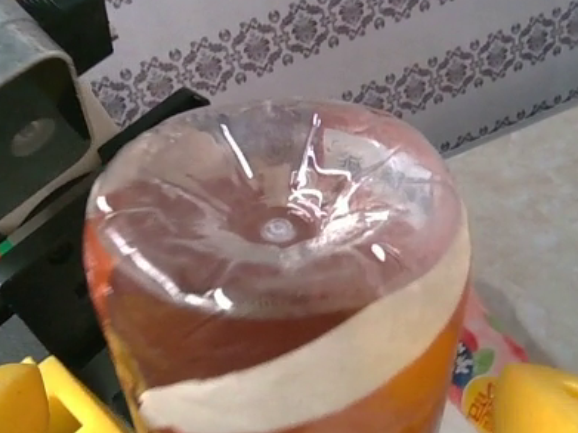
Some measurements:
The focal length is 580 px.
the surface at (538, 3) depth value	0.730 meters
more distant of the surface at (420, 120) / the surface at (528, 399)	The surface at (420, 120)
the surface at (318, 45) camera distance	0.675 meters
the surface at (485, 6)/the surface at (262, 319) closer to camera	The surface at (262, 319)
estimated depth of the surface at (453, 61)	0.743 meters
